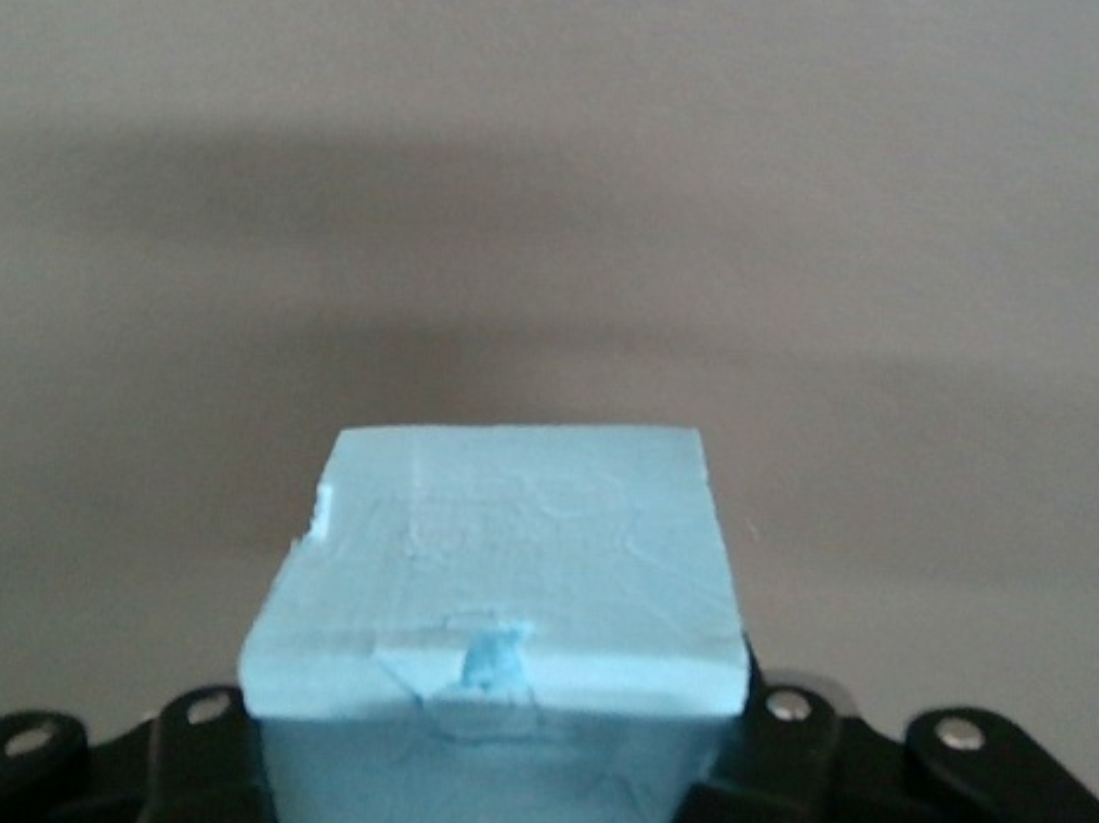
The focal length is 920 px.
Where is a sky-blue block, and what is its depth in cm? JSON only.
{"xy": [495, 661], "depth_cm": 11.1}
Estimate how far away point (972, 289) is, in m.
0.269
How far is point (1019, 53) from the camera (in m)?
0.246
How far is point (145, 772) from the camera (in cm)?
10.8
